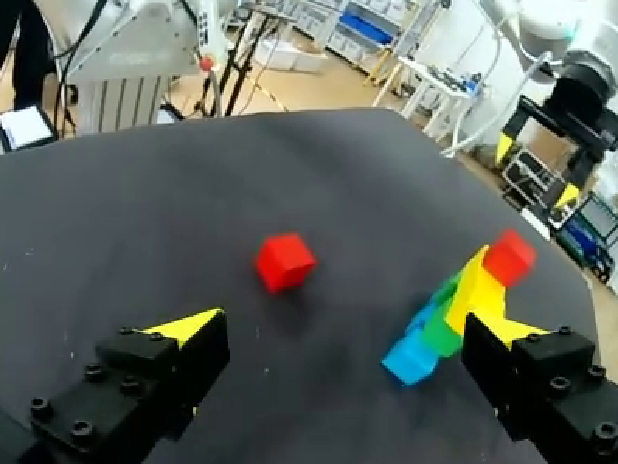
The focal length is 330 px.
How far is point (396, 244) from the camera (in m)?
0.374
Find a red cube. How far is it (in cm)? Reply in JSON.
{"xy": [283, 261], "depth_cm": 23.4}
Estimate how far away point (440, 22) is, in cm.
396.1
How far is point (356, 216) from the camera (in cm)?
37.6
